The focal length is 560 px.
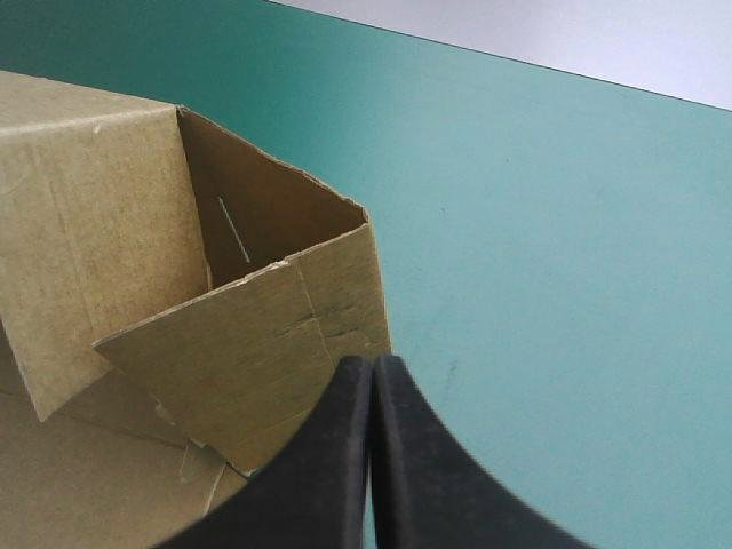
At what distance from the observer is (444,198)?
51.7cm

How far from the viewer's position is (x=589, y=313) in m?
0.464

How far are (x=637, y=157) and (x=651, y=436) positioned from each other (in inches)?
10.65

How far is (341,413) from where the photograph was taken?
3.65 inches

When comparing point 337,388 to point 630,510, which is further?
point 630,510

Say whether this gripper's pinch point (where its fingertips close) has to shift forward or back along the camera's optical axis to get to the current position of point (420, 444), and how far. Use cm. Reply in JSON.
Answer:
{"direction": "back", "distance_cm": 3.8}

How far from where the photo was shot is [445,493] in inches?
2.81

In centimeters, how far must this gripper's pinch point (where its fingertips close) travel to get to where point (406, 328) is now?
32.9

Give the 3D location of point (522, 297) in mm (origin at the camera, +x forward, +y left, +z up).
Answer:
(468, -130, -41)

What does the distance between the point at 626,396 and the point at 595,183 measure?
0.203 m

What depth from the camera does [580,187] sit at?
0.532 meters

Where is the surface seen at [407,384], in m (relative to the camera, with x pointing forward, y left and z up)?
(0.104, -0.008, -0.025)

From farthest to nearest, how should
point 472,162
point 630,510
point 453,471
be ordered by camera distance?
point 472,162, point 630,510, point 453,471

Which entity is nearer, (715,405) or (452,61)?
(715,405)

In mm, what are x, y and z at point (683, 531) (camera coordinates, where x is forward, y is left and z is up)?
(385, -215, -192)

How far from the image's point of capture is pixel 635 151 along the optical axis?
0.557m

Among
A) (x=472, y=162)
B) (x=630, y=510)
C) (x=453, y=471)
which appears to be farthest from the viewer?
(x=472, y=162)

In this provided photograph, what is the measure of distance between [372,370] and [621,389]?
386mm

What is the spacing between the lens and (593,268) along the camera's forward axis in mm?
487

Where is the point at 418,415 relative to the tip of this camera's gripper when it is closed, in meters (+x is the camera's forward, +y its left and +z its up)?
(-0.030, -0.007, 0.005)

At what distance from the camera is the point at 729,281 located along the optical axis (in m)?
0.488

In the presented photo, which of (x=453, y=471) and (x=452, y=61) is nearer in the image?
(x=453, y=471)

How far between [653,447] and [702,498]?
1.70 inches

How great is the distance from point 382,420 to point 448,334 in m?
0.362

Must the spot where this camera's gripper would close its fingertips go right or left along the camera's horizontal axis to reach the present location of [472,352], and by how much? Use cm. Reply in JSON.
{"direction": "right", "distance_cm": 8.3}

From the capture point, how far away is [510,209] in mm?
514
